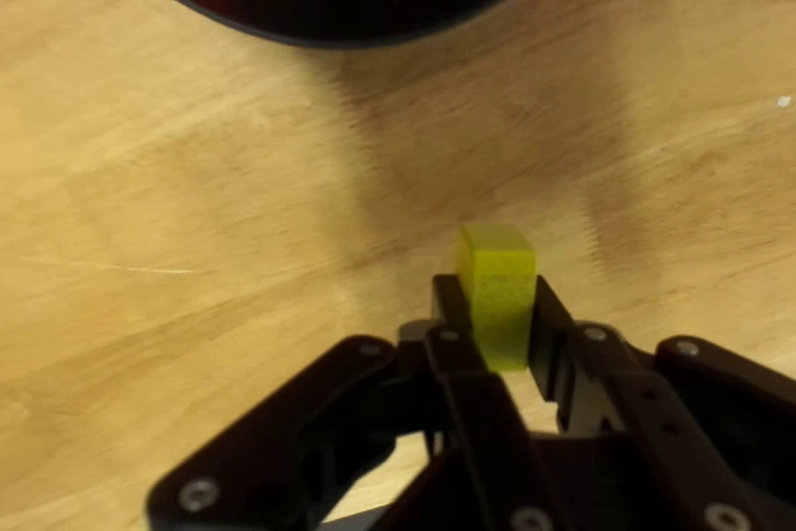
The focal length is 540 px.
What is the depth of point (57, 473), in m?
0.295
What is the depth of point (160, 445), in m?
0.288
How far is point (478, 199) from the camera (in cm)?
23.7
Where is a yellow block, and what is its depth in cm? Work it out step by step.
Location: (494, 251)
Opposite edges: (466, 297), (533, 297)
Apparent size = 533 - 466 = 67 px
Physical size ≈ 1.9 cm
Distance from the camera = focal length · physical size / apparent size = 540 · 1.9 / 67 = 15.3 cm
